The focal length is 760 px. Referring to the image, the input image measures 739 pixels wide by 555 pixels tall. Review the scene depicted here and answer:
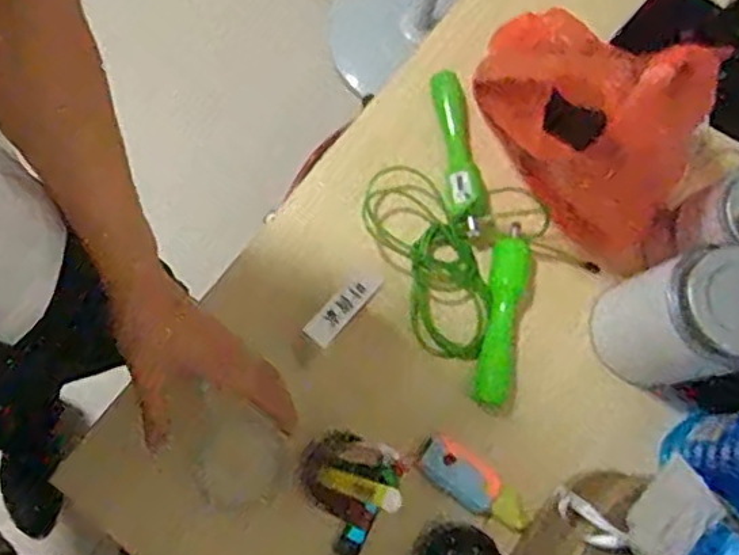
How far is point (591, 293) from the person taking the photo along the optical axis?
2.591 ft

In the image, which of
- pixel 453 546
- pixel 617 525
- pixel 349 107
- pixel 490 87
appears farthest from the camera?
pixel 349 107

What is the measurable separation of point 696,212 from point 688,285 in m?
0.096

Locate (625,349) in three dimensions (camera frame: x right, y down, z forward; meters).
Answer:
(0.241, 0.065, 0.778)

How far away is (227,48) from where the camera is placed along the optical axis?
162.3 centimetres

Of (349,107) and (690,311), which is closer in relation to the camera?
(690,311)

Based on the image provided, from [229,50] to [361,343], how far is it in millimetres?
1021

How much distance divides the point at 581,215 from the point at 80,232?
0.482m

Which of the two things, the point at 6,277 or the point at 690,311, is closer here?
the point at 6,277

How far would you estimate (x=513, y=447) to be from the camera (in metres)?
0.819

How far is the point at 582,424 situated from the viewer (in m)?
0.795

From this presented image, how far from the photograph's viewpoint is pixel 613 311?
78.0 cm

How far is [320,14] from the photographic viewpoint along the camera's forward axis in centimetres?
163.1

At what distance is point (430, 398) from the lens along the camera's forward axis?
833 millimetres

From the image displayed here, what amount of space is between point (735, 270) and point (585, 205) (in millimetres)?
155

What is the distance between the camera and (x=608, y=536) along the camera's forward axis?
609mm

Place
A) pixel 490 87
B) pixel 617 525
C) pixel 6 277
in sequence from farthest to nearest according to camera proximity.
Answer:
pixel 490 87
pixel 617 525
pixel 6 277

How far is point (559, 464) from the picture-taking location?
0.798 m

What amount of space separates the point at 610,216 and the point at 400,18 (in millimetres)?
997

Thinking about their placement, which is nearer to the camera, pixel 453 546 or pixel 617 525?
pixel 617 525

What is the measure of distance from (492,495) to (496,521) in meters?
0.021

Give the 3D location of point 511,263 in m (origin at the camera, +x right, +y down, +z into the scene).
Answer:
(0.131, -0.016, 0.749)

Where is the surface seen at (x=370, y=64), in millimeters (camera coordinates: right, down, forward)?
(-3, -471, 1643)
